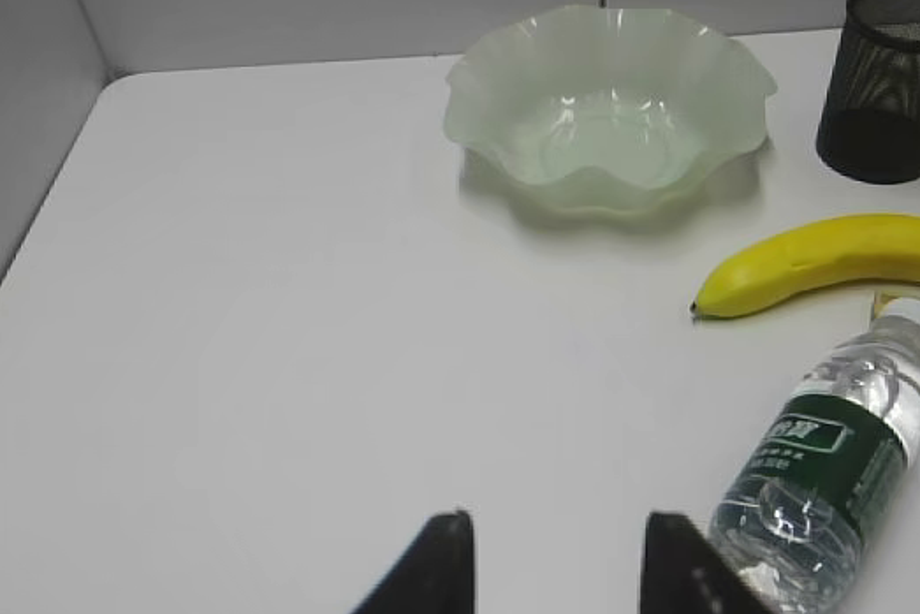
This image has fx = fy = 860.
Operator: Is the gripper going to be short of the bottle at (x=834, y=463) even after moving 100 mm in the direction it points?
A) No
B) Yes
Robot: B) Yes
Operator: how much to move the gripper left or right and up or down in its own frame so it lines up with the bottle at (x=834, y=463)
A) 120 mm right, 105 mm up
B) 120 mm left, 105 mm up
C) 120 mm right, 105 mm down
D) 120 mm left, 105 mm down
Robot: C) 120 mm right, 105 mm down
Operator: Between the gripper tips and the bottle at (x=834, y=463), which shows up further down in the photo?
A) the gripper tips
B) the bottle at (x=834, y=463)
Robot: A) the gripper tips
